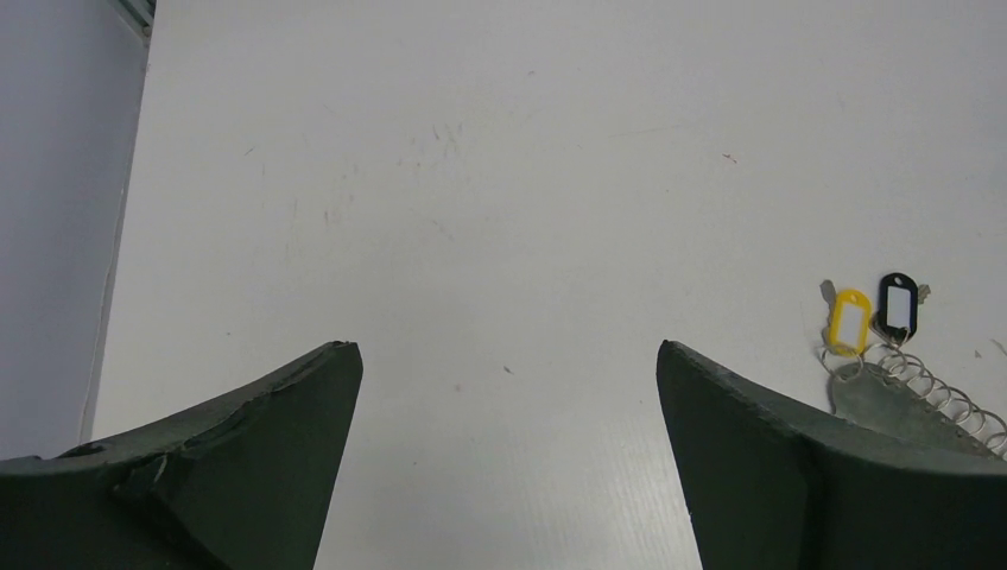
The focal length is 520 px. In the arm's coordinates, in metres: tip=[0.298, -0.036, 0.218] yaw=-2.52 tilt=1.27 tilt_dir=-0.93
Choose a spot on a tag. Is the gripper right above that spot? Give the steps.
Tag: pixel (848, 321)
Going straight down, the gripper lands at: (529, 434)
Gap right in the image ≈ 0.206 m
Gap up in the image ≈ 0.066 m
Image right, in the arm's axes = (cos(yaw), sin(yaw)) = (cos(-2.52), sin(-2.52)) = (-0.813, -0.582)
Image up, in the arm's axes = (-sin(yaw), cos(yaw)) = (0.582, -0.813)
Move = gap right · image right + gap up · image up = 0.206 · (-0.813, -0.582) + 0.066 · (0.582, -0.813) = (-0.129, -0.174) m
New position = tip + move = (0.298, -0.036) + (-0.129, -0.174) = (0.169, -0.210) m
Length of the move = √((-0.129)² + (-0.174)²) = 0.217 m
Lined up (within 0.02 m)? 0.217 ≥ 0.02, so no
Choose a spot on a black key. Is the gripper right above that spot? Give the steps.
Black key: pixel (898, 304)
Going straight down, the gripper lands at: (529, 434)
Gap right in the image ≈ 0.238 m
Gap up in the image ≈ 0.076 m
Image right, in the arm's axes = (cos(yaw), sin(yaw)) = (cos(-2.52), sin(-2.52)) = (-0.813, -0.582)
Image up, in the arm's axes = (-sin(yaw), cos(yaw)) = (0.582, -0.813)
Move = gap right · image right + gap up · image up = 0.238 · (-0.813, -0.582) + 0.076 · (0.582, -0.813) = (-0.149, -0.200) m
New position = tip + move = (0.298, -0.036) + (-0.149, -0.200) = (0.149, -0.236) m
Length of the move = √((-0.149)² + (-0.200)²) = 0.249 m
Lined up (within 0.02 m)? 0.249 ≥ 0.02, so no
